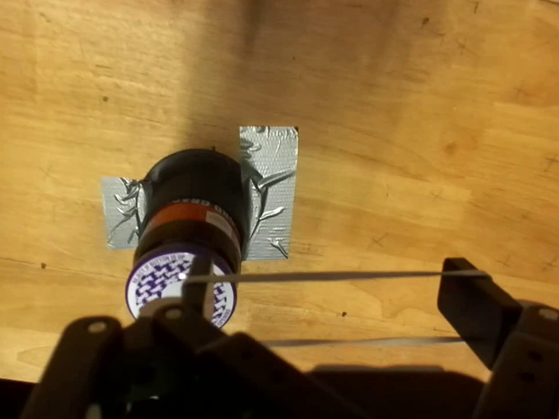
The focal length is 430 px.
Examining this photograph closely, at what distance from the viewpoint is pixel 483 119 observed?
0.363m

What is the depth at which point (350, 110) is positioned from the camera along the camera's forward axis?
1.147ft

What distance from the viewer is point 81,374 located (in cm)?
8.8

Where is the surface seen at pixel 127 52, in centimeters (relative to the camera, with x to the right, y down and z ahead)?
(-11.5, -11.8, 31.5)

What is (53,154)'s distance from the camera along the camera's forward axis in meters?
0.339

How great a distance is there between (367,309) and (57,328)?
30.9 cm

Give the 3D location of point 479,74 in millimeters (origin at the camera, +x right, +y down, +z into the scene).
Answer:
(156, -106, 348)

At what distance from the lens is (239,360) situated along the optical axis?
88 mm

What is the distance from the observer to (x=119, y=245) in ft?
1.238

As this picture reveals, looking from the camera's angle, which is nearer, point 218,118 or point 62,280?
point 218,118

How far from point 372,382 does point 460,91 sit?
31.5cm

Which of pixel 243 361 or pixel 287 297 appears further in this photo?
pixel 287 297

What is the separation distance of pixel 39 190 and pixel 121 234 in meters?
0.077

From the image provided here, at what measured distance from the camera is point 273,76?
0.333 metres

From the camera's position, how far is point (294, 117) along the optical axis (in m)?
0.347

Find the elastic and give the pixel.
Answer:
(339, 276)

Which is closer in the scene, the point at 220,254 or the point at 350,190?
the point at 220,254

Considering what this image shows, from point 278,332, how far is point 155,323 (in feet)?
1.121
